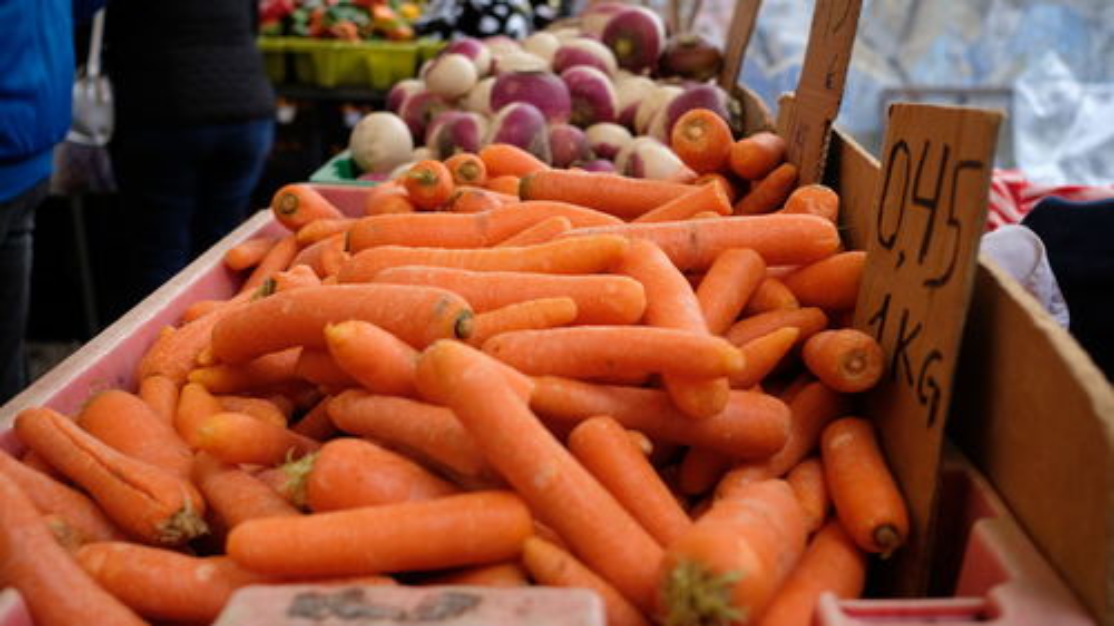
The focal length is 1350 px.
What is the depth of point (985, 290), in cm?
69.4
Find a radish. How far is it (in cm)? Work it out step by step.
Location: (533, 94)
Opposite edges: (495, 85), (571, 101)
Size in pixels = sqrt((571 - 495)^2 + (101 - 85)^2) = 78 px
Physical size: about 8.2 cm
Distance from the camera = focal length * physical size / size in pixels = 1350 * 8.2 / 78 = 141.9 cm
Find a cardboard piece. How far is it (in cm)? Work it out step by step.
Location: (923, 297)
Opposite edges: (901, 591), (936, 110)
Size in pixels = sqrt((936 - 901)^2 + (591 - 110)^2) = 482 px
Physical size: about 24.6 cm
Distance from the camera = focal length * physical size / size in pixels = 1350 * 24.6 / 482 = 68.9 cm
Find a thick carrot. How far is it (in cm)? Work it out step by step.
Location: (386, 538)
Opposite edges: (228, 551), (531, 524)
Size in pixels = sqrt((531 - 228)^2 + (551 - 524)^2) = 304 px
Physical size: about 14.2 cm
Distance from the camera = focal length * physical size / size in pixels = 1350 * 14.2 / 304 = 63.1 cm
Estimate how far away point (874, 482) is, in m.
0.686
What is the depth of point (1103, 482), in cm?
57.2
